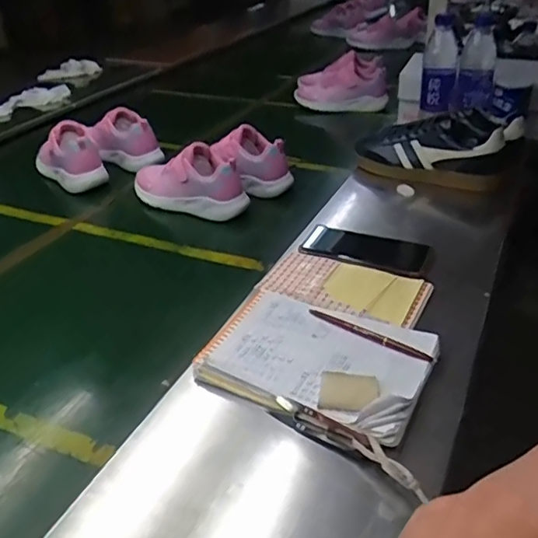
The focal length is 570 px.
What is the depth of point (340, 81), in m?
1.286
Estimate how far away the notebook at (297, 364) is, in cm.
57.9
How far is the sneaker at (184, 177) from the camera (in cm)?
92.8
